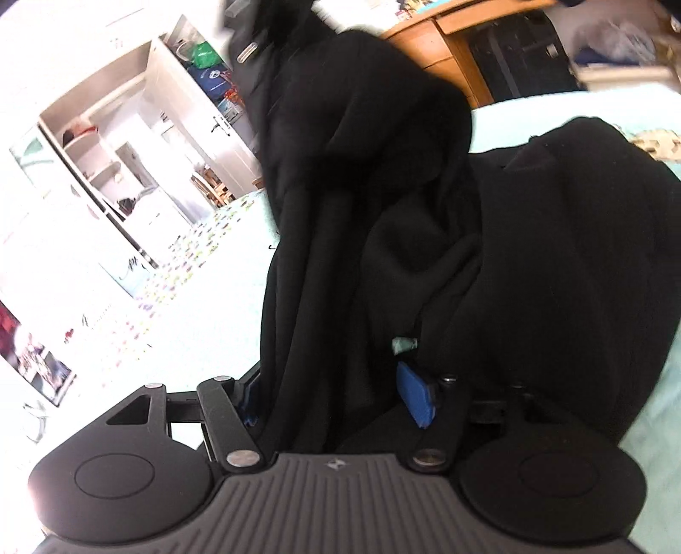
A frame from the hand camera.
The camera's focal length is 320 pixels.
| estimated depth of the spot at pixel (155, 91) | 206 cm |
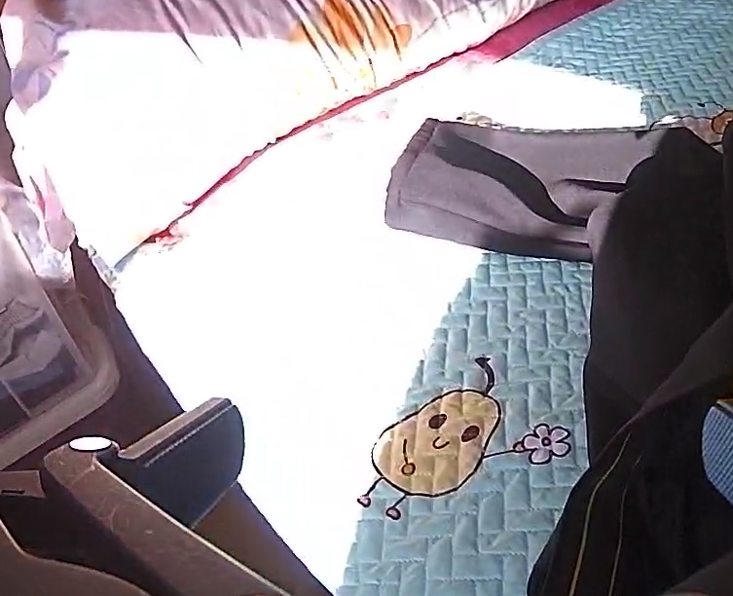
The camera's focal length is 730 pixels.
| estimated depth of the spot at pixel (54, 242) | 71 cm |
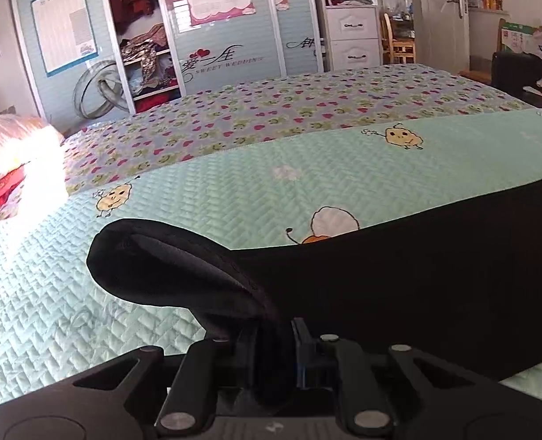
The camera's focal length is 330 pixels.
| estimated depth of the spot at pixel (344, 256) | 34 cm |
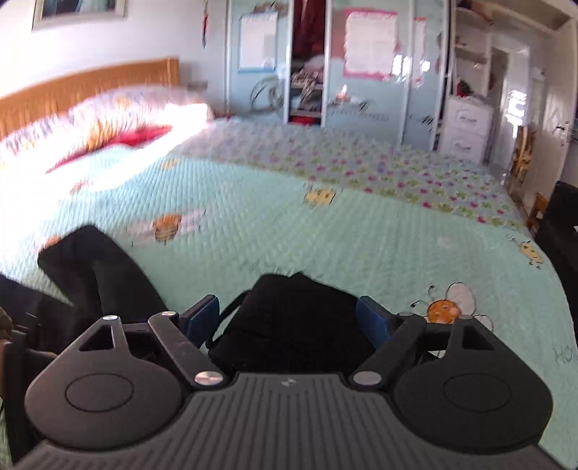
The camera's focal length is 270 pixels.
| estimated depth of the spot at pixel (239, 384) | 5 cm |
